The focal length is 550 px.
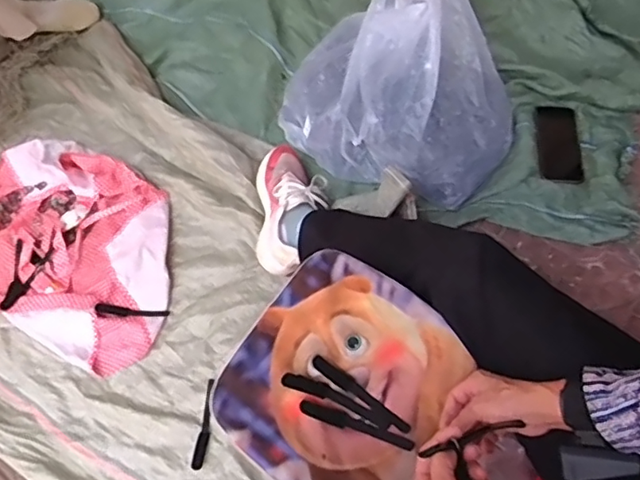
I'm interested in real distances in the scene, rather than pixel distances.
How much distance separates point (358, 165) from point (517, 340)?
1.629 ft

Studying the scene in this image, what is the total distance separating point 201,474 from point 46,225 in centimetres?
56.9

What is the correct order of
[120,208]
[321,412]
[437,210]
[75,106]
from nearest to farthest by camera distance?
[321,412]
[437,210]
[120,208]
[75,106]

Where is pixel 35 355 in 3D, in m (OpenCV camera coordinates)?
(-0.492, 0.199, 1.009)

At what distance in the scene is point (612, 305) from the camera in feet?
3.02

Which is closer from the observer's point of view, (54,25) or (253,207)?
(253,207)

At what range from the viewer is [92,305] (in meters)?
1.02

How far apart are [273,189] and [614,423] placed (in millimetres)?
649

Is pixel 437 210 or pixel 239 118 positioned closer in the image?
pixel 437 210

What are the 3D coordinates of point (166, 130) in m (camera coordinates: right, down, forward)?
(-0.292, -0.210, 1.064)

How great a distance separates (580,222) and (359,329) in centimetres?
50.7

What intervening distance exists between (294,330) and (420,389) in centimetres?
16.9

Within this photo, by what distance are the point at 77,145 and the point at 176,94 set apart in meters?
0.23

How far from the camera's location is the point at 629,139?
1.03 meters

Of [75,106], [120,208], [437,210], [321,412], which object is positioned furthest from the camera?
[75,106]

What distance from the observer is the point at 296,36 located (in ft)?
3.96

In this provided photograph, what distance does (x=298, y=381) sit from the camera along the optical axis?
0.66 meters

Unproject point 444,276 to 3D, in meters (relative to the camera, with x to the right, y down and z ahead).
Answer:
(0.150, 0.043, 0.657)

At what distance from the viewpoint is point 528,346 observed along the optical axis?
60.7 cm

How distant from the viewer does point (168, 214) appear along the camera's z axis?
42.10 inches

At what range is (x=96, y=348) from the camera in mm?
1000

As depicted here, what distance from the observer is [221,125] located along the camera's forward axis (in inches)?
43.67
